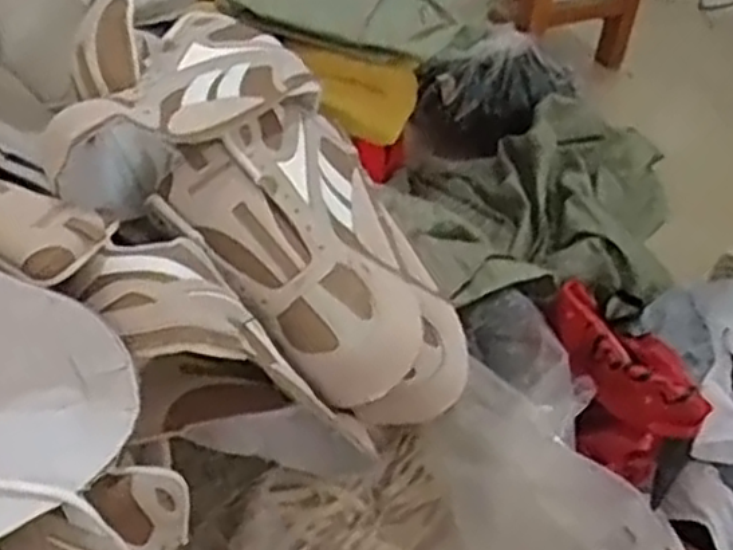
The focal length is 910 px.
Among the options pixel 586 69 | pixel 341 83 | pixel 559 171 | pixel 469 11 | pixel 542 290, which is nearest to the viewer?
pixel 542 290

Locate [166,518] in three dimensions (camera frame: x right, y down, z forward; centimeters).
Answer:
(-11.7, 14.2, 52.8)

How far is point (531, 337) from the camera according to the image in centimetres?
76.2

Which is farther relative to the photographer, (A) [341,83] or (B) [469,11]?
(B) [469,11]

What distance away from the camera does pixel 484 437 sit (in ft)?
2.186

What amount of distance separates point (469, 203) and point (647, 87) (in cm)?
65.4

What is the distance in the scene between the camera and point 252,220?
24.60 inches

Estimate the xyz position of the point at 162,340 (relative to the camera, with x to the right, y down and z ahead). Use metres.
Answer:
(-0.117, 0.037, 0.519)

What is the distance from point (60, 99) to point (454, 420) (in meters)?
0.410

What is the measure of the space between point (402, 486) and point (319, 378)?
0.524 ft

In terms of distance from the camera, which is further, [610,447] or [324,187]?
[610,447]

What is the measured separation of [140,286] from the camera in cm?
53.0

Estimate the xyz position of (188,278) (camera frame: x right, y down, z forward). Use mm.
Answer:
(-108, 2, 549)

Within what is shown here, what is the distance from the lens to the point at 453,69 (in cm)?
127.1

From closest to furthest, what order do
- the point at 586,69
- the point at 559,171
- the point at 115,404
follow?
1. the point at 115,404
2. the point at 559,171
3. the point at 586,69

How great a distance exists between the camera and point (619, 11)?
4.688ft

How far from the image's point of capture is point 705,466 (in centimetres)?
78.2

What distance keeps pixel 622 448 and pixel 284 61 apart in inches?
15.99

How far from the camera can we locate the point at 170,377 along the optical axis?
605 mm

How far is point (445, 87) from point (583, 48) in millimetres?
386

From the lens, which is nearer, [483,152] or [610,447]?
[610,447]

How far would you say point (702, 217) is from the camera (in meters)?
1.612

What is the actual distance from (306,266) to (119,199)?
0.162 m
